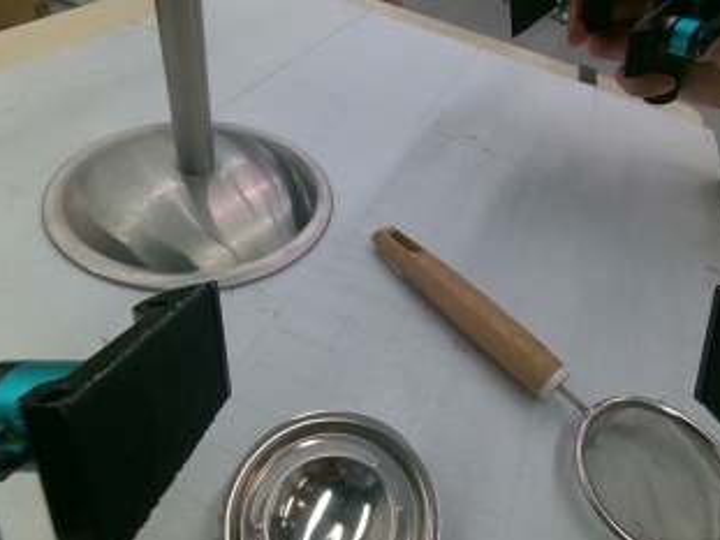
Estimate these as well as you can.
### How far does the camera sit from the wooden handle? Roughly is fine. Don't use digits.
Ten inches.

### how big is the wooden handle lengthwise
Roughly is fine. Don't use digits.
Five inches.

